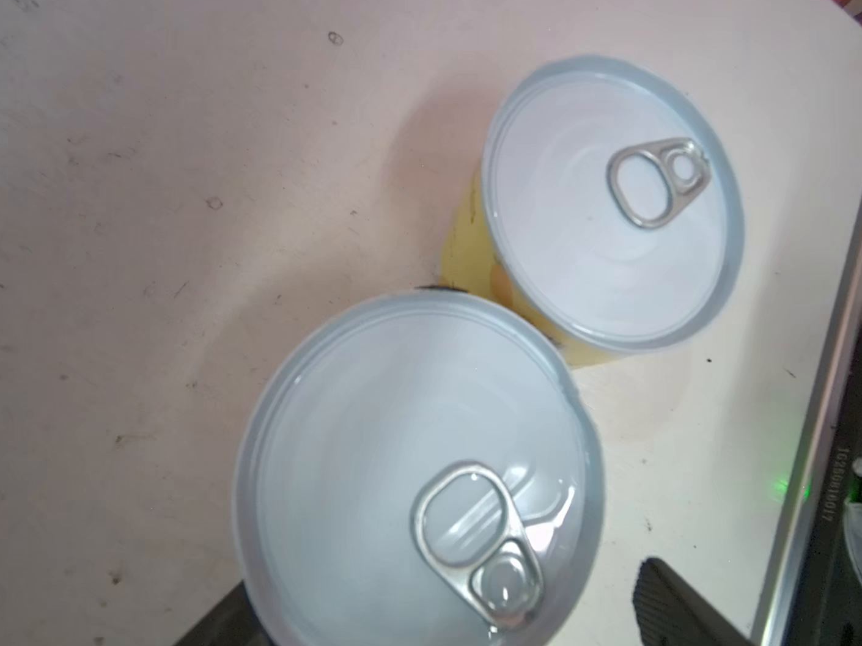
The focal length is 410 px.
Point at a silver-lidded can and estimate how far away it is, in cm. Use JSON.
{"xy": [416, 492], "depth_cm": 8.2}
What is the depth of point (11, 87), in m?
0.13
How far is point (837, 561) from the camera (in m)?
0.16
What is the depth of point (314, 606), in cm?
7.5
